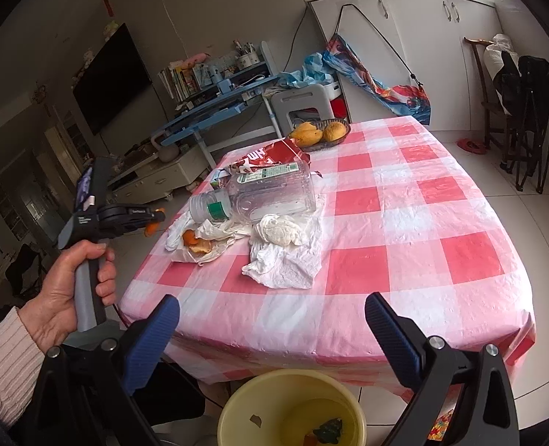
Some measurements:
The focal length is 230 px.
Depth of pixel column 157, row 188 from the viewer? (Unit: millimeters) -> 1731 mm
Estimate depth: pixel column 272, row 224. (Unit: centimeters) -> 25.8 cm
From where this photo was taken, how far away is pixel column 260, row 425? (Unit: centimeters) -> 31.3 cm
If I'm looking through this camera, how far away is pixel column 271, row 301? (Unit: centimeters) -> 20.1 cm
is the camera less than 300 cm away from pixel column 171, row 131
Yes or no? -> Yes
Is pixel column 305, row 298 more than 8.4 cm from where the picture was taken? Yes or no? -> Yes
